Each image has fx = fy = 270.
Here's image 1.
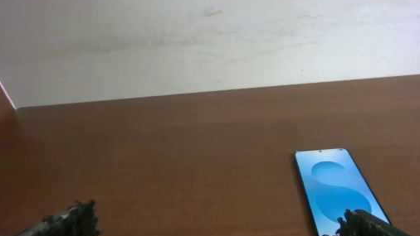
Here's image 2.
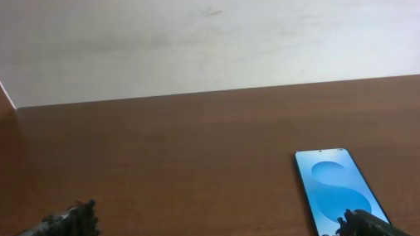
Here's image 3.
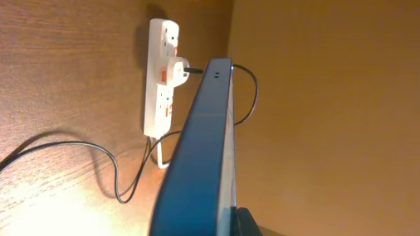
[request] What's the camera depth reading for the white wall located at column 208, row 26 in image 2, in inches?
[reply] 22.4 inches
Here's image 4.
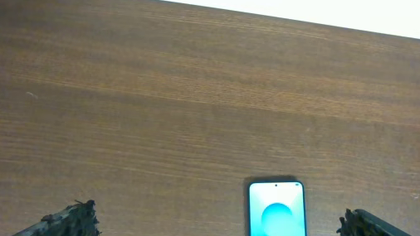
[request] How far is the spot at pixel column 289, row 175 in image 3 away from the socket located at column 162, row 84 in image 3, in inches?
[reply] 21.3 inches
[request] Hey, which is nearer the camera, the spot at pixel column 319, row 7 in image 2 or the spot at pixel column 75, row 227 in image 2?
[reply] the spot at pixel column 75, row 227 in image 2
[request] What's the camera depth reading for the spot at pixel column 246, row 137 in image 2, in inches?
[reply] 17.6 inches
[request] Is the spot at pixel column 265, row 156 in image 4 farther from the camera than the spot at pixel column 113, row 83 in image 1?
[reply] no
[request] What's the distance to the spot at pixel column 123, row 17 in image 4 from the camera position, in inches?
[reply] 15.9 inches
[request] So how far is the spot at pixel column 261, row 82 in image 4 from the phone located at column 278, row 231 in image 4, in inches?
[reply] 8.2 inches
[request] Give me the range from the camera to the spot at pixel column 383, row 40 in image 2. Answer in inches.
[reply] 21.5 inches
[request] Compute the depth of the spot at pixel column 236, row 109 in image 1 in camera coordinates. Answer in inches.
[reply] 21.3 inches
